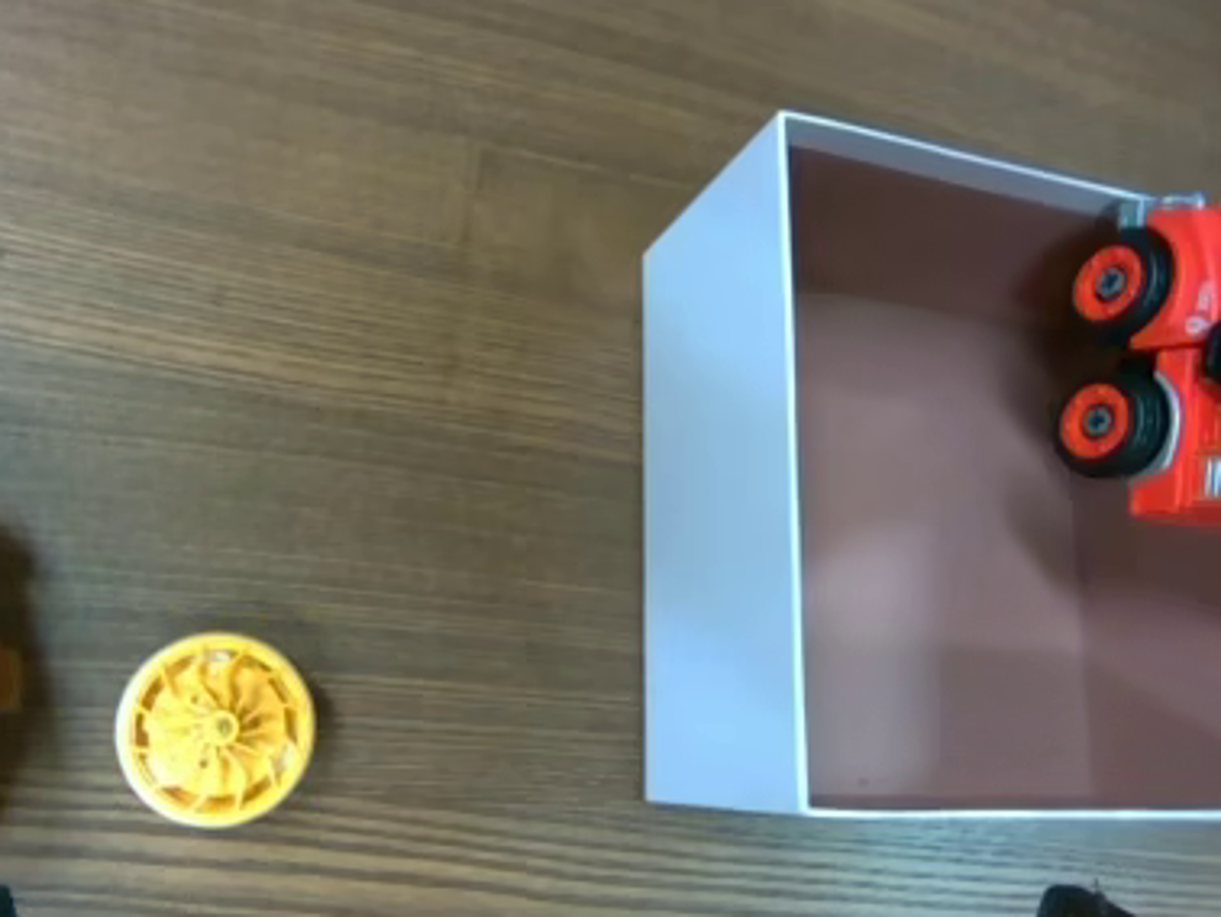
What's the grasp width for the yellow disc at <214, 708>?
=> About 0.050 meters.
How far is the red toy at <1196, 259> from the yellow disc at <214, 708>?
=> About 0.312 meters.
